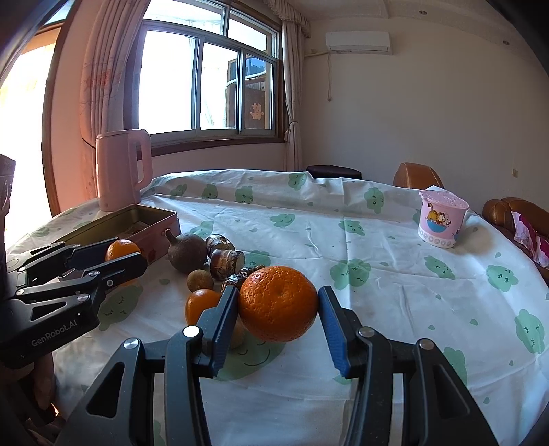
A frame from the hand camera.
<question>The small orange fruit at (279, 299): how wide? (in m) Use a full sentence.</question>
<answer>Measured across, the small orange fruit at (279, 299) comes to 0.043 m.</answer>
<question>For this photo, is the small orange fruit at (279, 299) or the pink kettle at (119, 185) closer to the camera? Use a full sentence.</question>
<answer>Measured from the camera, the closer of the small orange fruit at (279, 299) and the pink kettle at (119, 185) is the small orange fruit.</answer>
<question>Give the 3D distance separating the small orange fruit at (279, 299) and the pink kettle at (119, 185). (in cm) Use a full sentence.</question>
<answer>Between the small orange fruit at (279, 299) and the pink kettle at (119, 185), the distance is 55.4 cm.</answer>
